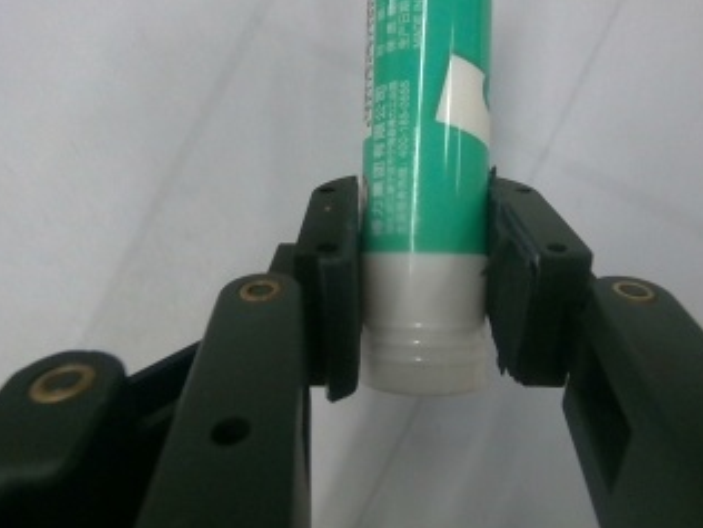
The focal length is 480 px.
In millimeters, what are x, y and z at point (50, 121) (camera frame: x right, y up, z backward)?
(-92, 43, -154)

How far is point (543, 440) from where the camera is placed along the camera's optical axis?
0.392ft

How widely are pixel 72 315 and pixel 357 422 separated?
3.49 inches

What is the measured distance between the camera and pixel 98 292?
14.5 cm

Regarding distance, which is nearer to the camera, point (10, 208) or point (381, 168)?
point (381, 168)

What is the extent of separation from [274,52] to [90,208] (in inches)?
2.81

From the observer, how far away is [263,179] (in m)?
0.140

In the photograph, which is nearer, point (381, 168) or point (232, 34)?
point (381, 168)

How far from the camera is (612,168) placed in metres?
0.123

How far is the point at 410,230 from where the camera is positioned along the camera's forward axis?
8.1 centimetres

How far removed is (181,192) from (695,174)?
14.1 cm

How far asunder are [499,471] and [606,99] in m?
0.102

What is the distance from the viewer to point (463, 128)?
8.1cm

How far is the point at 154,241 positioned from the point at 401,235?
0.296ft

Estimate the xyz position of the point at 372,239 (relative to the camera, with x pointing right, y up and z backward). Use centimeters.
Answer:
(0.4, 0.4, -8.5)

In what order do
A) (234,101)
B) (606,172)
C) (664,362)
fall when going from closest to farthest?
(664,362)
(606,172)
(234,101)

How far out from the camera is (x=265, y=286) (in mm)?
72

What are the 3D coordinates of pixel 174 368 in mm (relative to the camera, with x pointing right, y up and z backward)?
(-25, -15, -70)

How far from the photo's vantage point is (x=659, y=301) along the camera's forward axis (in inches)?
2.56

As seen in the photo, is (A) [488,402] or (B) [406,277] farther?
(A) [488,402]

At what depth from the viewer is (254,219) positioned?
139 millimetres

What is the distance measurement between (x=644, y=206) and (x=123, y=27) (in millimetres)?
160

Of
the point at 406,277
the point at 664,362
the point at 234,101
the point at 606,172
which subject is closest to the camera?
the point at 664,362
